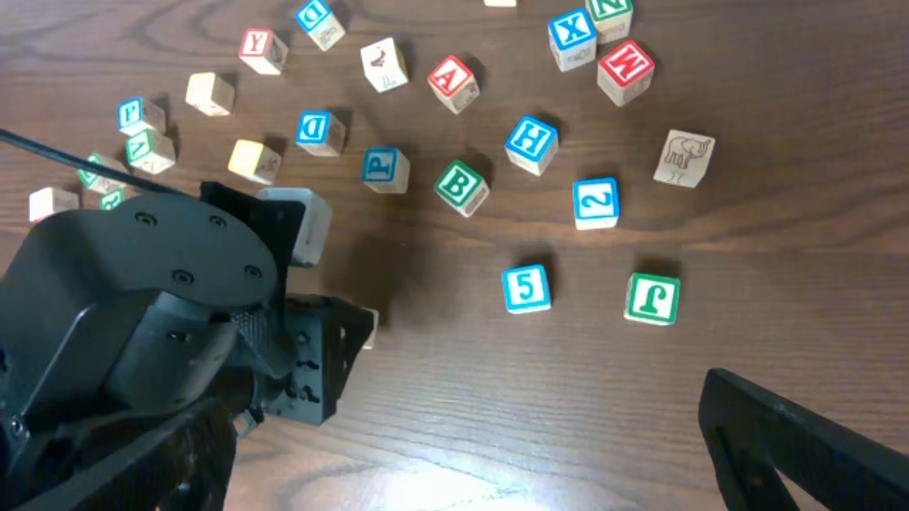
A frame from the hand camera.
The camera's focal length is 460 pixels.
[request] To place the yellow cube seen at <253, 163> at the pale picture cube seen at <651, 298>, would a person move it down or up in the picture?
[reply] down
[request] right or left: where does the pale picture cube seen at <651, 298> have to go to get to the yellow cube seen at <253, 163>?
[reply] left
